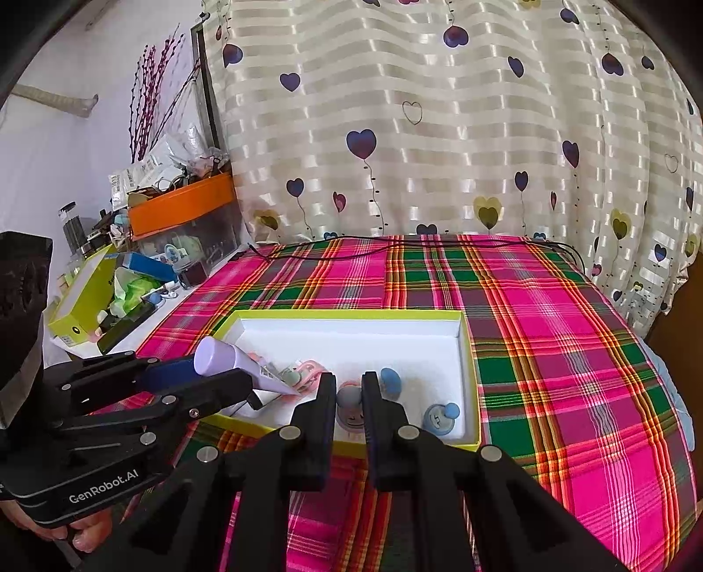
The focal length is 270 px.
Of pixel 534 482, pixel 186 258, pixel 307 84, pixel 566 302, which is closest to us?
pixel 534 482

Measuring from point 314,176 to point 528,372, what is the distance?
57.8 cm

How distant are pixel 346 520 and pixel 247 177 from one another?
0.647 meters

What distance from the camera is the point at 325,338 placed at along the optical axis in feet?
1.048

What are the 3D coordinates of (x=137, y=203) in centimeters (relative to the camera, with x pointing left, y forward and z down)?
(53.0, 48.0, -26.0)

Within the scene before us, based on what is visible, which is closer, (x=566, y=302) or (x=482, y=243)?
(x=566, y=302)

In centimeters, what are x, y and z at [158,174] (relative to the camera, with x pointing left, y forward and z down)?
(47.1, 47.9, -32.8)

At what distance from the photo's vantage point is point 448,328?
0.283m

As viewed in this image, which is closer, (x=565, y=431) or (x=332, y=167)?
(x=565, y=431)

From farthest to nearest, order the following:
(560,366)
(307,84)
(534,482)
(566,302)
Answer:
(307,84)
(566,302)
(560,366)
(534,482)

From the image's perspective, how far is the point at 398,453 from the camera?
7.6 cm

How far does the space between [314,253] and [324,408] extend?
0.497 m

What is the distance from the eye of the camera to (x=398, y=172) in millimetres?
514

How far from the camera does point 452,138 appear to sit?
458 millimetres

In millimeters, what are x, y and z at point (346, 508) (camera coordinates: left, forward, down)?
(2, 158, 146)

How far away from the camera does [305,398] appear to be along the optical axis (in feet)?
0.805

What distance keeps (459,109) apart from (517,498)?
25.03 inches

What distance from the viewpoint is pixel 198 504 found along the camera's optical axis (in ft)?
0.155

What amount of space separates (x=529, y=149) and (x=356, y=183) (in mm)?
414

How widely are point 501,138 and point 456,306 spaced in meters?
0.410

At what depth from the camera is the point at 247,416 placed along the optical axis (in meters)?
0.235

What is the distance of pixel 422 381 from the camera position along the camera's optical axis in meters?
0.246

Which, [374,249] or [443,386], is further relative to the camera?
[374,249]
